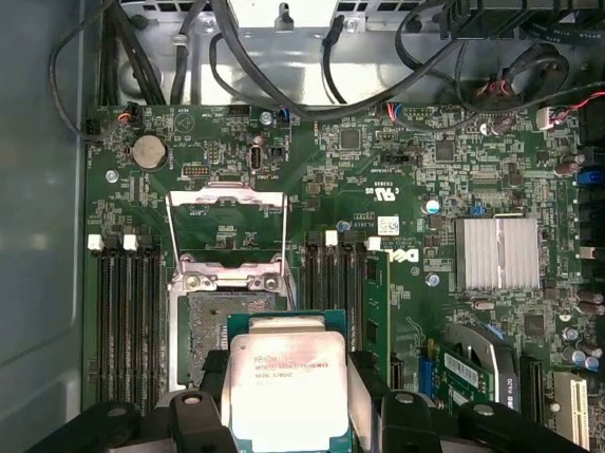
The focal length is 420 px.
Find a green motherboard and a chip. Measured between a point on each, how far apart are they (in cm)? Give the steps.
Green motherboard: at (378, 193), depth: about 25.6 cm
Chip: at (350, 136), depth: about 25.8 cm
Gap in the image plane: about 3.9 cm
Depth gap = 25.8 - 25.6 = 0.2 cm
Distance = sqrt(gap in the image plane^2 + depth gap^2) = sqrt(3.9^2 + 0.2^2) = 3.9 cm
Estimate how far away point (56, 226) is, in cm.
22.7
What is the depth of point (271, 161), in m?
0.257
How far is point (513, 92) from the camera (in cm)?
25.4
